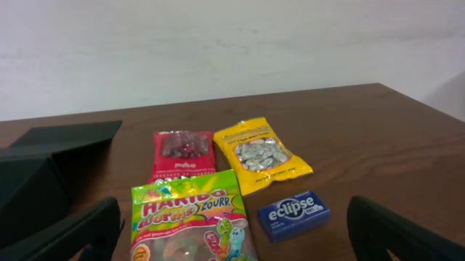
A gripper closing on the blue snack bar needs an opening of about 0.039 metres.
